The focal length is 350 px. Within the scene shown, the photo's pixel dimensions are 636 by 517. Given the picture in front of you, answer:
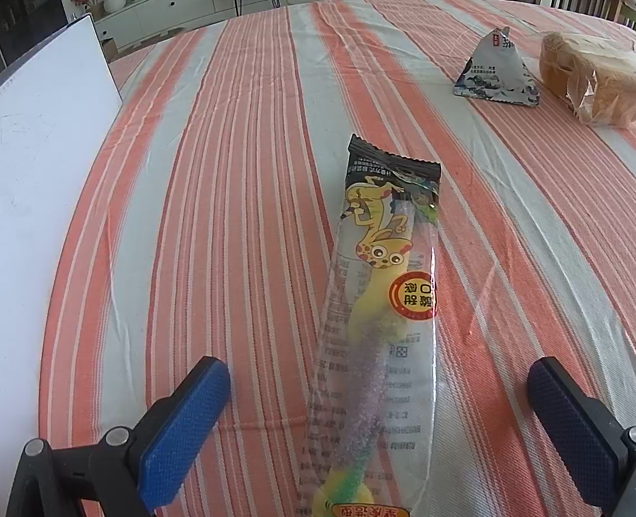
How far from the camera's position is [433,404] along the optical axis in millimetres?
97

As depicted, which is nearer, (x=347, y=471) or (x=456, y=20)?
(x=347, y=471)

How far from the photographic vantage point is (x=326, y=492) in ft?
0.27

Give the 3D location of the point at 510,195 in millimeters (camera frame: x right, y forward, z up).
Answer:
(91, 148, 31)

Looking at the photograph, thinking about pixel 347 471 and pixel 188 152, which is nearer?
pixel 347 471

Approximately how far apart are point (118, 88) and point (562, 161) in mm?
418

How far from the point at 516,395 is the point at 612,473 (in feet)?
0.18

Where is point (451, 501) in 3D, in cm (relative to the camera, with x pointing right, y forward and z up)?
(3.7, 8.2, -7.4)

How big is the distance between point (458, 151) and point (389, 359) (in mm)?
123

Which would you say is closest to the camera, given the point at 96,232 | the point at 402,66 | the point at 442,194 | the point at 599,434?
the point at 599,434

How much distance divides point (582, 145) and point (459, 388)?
0.18m

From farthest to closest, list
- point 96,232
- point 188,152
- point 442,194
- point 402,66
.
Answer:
point 402,66 → point 188,152 → point 96,232 → point 442,194

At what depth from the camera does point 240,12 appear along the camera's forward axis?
6.663 feet

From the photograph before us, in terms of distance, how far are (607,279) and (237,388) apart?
157 millimetres

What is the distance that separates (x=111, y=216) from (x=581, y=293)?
9.45 inches

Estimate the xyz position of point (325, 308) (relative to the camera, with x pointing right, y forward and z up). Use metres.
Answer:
(0.002, 0.124, -0.017)

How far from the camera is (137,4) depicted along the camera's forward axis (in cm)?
181.8

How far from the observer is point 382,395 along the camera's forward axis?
0.324ft

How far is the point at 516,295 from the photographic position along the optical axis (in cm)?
11.8

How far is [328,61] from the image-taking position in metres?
0.25

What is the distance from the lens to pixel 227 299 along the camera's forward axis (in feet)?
0.45

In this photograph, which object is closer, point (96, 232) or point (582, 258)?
point (582, 258)

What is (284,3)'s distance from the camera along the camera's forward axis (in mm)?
2046
